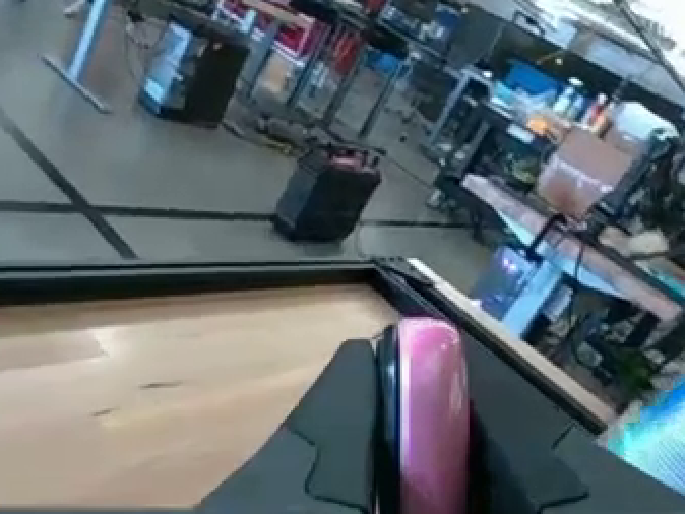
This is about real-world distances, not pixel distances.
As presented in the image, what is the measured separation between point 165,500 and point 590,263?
1.850 metres

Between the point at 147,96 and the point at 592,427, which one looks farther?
the point at 147,96

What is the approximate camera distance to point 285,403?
1.496ft

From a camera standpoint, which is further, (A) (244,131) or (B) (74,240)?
(A) (244,131)

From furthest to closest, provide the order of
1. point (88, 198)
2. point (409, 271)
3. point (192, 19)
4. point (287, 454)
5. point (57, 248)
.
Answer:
1. point (192, 19)
2. point (88, 198)
3. point (57, 248)
4. point (409, 271)
5. point (287, 454)

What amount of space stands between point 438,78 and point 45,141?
3.136 m

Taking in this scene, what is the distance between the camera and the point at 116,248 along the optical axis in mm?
2194

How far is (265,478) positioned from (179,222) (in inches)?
103.29

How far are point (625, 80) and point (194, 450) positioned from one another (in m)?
4.961

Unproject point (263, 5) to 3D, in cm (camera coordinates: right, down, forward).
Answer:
(-46.1, -145.8, 379.8)

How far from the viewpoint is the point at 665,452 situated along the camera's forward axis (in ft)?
1.087

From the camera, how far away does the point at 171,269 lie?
20.10 inches

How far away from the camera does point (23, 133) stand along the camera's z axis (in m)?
2.650

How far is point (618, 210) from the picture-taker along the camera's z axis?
217.4 centimetres

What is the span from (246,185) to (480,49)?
2432 mm

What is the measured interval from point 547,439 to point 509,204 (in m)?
2.126

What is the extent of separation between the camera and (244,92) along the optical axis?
4.456m

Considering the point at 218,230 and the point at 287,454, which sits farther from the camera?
the point at 218,230

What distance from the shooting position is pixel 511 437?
0.072 m

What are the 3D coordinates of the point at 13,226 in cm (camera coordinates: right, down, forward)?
(-102.3, -9.4, 202.3)

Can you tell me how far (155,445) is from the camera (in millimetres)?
358

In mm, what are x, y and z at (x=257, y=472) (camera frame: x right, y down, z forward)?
(-8, 21, 64)

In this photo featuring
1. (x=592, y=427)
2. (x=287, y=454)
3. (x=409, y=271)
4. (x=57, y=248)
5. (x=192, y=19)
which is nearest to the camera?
(x=287, y=454)
